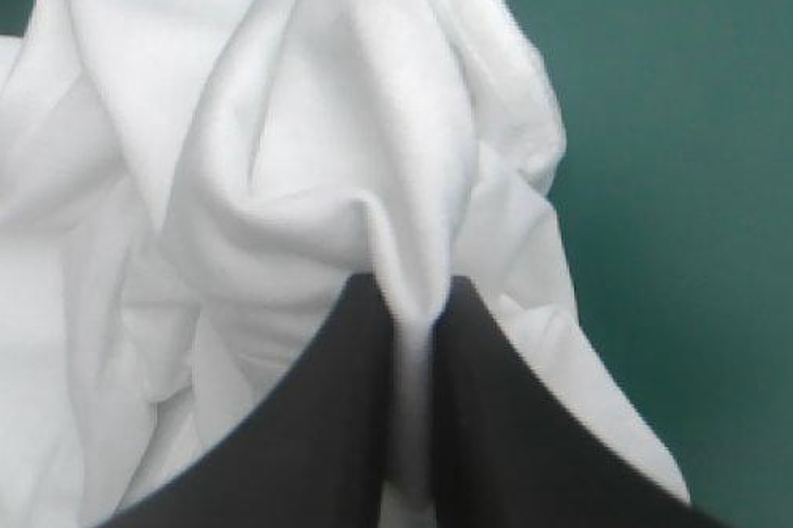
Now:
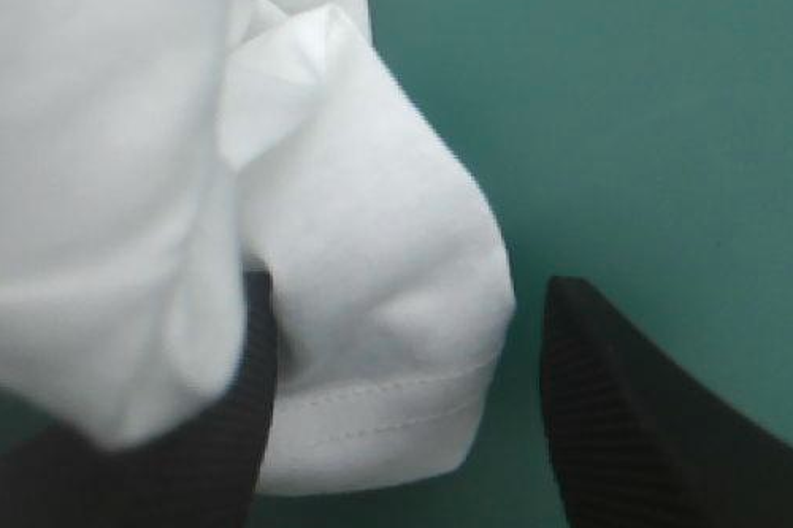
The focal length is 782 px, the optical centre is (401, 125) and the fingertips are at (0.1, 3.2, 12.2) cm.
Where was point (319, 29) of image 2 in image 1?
[547, 321]
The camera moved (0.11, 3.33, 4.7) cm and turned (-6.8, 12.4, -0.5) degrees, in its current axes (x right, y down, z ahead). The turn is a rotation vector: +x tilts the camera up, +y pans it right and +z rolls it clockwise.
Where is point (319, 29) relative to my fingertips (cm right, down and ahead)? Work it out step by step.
Match in image 1: (547, 321)
Lens distortion: small
Without the rotation = (547, 321) rotated by (6.8, -12.4, 0.5) degrees = (373, 223)
Disparity in y = 223 − 29 = 194 px
Pixels from centre = 223 − 125 = 98 px
Depth = (focal length × move down − pixels from centre × move ahead) / disparity = (782 × 3.33 − 98 × 4.7) / 194 = (2604.06 − 460.6) / 194 = 2143.46 / 194 = 11.0 cm
Right of the camera = (x − centre x) × depth / focal length = (319 − 401) × 11.0 / 782 = -1.2 cm
Down from the camera = (y − centre y) × depth / focal length = (29 − 125) × 11.0 / 782 = -1.4 cm
From the fingertips = (right, down, depth) − fingertips = (-1.2, -1.4, 11.0) − (0.1, 3.2, 12.2) = (-1.3, -4.6, -1.2) cm
Between the fingers? no
